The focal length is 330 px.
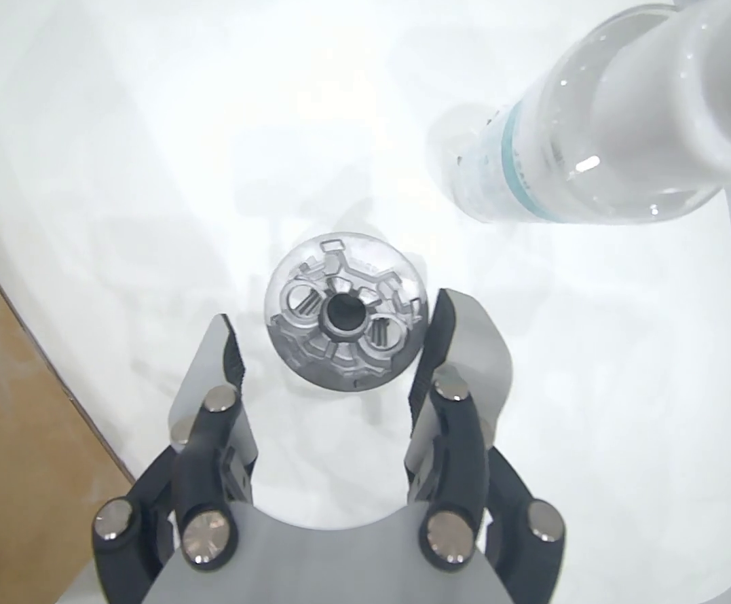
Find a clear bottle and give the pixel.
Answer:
[572,164]

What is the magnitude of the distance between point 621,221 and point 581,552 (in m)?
0.230

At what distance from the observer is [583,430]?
0.180 metres

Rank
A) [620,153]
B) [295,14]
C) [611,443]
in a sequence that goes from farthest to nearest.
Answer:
[611,443] > [295,14] > [620,153]

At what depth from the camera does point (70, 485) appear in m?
0.179

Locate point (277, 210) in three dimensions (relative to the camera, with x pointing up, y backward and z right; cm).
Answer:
(4.4, -16.0, -4.5)

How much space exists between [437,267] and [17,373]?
252 mm

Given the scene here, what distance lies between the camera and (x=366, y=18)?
0.442ft

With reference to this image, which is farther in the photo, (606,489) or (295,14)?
(606,489)

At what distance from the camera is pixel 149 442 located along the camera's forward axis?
206mm

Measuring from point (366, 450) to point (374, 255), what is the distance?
13.3 cm

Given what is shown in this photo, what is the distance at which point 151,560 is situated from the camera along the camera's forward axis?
0.062 metres

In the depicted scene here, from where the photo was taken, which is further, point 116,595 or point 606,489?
point 606,489

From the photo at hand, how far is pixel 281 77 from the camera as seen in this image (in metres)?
0.143

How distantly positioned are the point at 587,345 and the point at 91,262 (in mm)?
273

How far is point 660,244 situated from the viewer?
0.500ft

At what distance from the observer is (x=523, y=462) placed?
188mm

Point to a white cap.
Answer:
[727, 77]

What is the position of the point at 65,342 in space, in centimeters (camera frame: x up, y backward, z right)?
(-2.7, -19.1, -19.2)

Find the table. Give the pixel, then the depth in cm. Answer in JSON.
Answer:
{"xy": [144, 111], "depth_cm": 15.0}
